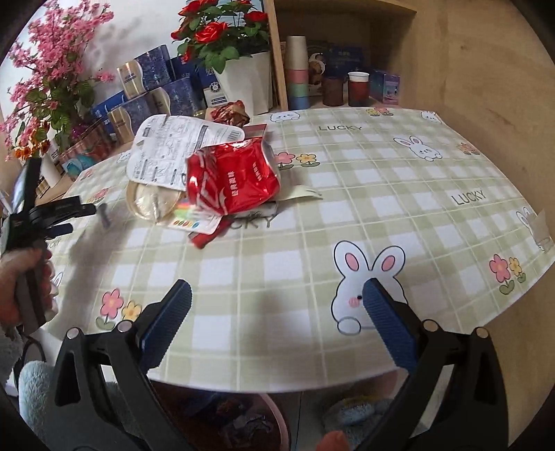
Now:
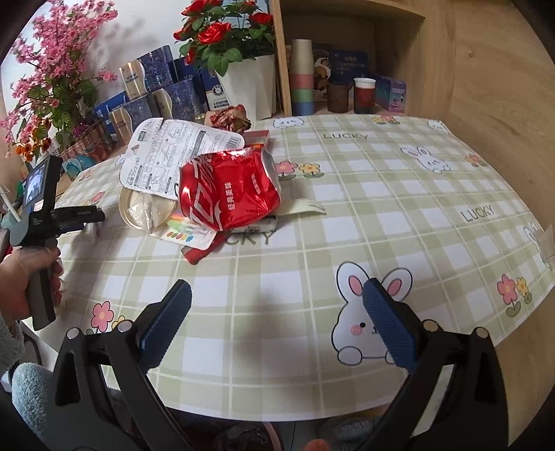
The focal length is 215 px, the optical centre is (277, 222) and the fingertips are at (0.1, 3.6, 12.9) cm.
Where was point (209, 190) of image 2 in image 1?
[214, 178]
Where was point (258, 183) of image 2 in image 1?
[259, 171]
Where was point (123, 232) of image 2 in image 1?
[130, 224]
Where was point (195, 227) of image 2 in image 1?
[201, 213]
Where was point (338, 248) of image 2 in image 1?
[334, 229]
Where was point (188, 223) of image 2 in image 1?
[194, 210]
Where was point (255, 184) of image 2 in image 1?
[256, 172]
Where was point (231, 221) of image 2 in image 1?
[235, 206]
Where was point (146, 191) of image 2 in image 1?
[152, 183]
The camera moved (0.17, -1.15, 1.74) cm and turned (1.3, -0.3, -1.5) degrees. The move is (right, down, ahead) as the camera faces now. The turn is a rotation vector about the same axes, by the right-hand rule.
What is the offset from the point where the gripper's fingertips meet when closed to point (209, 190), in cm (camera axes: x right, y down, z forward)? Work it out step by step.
Same point in image 1: (214, 178)
Lens distortion: small
Corrected for the turn = (214, 178) rotated by (-1.3, 0.3, 1.5) degrees = (217, 182)
Parallax in x = 217 − 209 = 8 px, too small to triangulate
Estimated depth ≈ 19.2 cm
Right of the camera ≈ -6.4 cm
Down from the camera ≈ -3.0 cm
Offset = (right, down, depth) − fingertips = (-6.4, -3.0, 19.2) − (0.1, 3.6, 12.9) = (-6.5, -6.6, 6.3) cm
Is that point where the fingertips would close? no
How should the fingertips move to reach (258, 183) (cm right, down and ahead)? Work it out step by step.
Same point in image 1: (259, 171)
Lens distortion: small
Corrected for the turn = (259, 171) rotated by (-1.3, 0.3, 1.5) degrees = (261, 176)
Parallax in y = 176 − 183 = -7 px, too small to triangulate
Estimated depth ≈ 19.7 cm
Right of the camera = (x − centre x) × depth ÷ focal length = (258 − 277) × 19.7 ÷ 215 = -1.7 cm
Down from the camera = (y − centre y) × depth ÷ focal length = (183 − 222) × 19.7 ÷ 215 = -3.6 cm
Offset = (right, down, depth) − fingertips = (-1.7, -3.6, 19.7) − (0.1, 3.6, 12.9) = (-1.8, -7.2, 6.8) cm
Is that point where the fingertips would close? no
